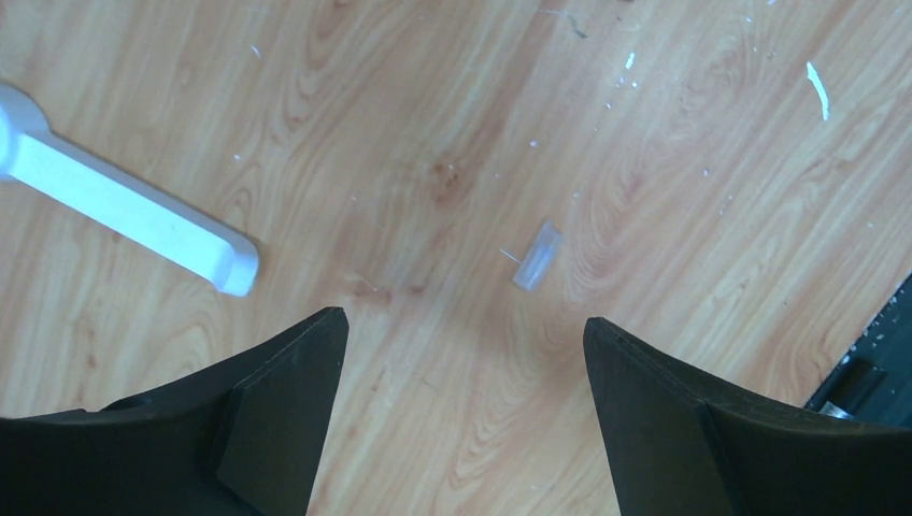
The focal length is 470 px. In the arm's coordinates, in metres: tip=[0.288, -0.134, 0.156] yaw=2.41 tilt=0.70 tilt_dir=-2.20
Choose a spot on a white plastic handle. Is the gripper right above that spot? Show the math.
White plastic handle: pixel (42, 160)
Spot straight below the gripper: (485, 252)
Error right in the picture: about -0.266 m
Error up in the picture: about 0.052 m
Picture right, in the arm's axes = (cos(yaw), sin(yaw)) = (cos(2.41), sin(2.41)) = (-0.744, 0.668)
Picture up, in the arm's axes = (-sin(yaw), cos(yaw)) = (-0.668, -0.744)
Move = error right * picture right + error up * picture up = -0.266 * (-0.744, 0.668) + 0.052 * (-0.668, -0.744) = (0.163, -0.216) m
New position = tip + move = (0.288, -0.134) + (0.163, -0.216) = (0.451, -0.350) m
Distance to move = sqrt(0.163^2 + (-0.216)^2) = 0.271 m
Lined up (within 0.02 m)? 0.271 >= 0.02, so no
